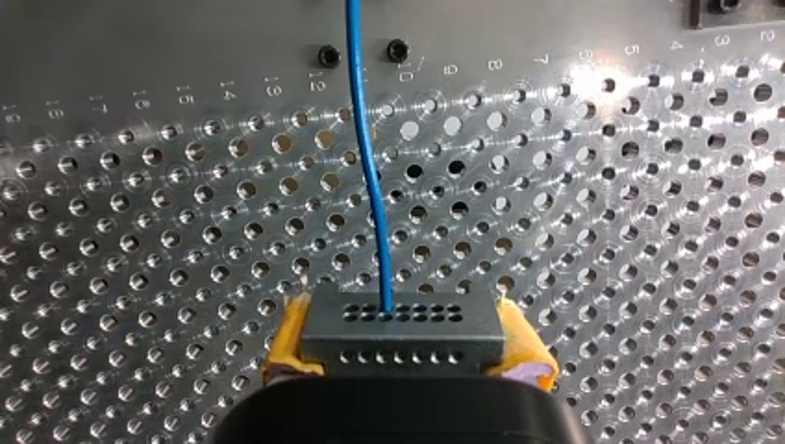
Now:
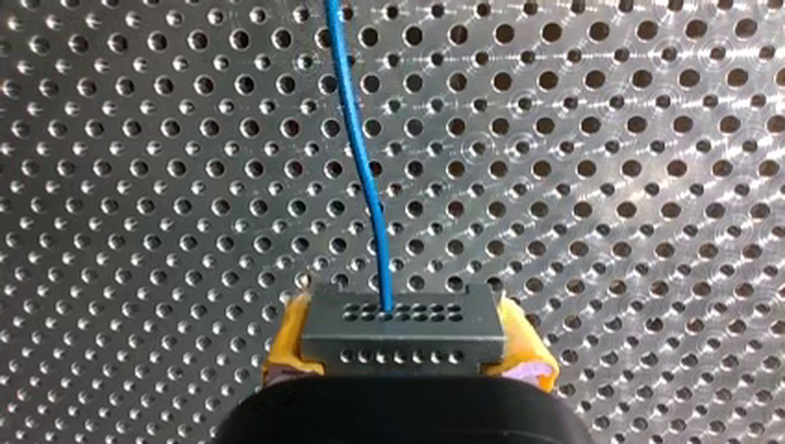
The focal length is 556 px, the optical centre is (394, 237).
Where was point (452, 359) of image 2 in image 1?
moved
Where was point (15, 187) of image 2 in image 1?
out of view
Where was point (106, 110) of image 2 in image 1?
out of view
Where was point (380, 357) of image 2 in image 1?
moved
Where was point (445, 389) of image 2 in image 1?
on the gripper
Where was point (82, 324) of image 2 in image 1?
out of view
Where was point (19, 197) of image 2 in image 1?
out of view
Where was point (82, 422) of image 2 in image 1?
out of view
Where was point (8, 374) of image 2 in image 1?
out of view
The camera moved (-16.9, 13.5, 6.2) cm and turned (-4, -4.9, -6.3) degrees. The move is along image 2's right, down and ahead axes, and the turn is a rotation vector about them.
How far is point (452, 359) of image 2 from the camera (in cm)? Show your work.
Same point in image 1: it moved, so can't triangulate
Estimated depth: about 11.3 cm
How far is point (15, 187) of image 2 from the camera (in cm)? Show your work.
Same point in image 1: out of view, so can't triangulate
Estimated depth: about 29.8 cm
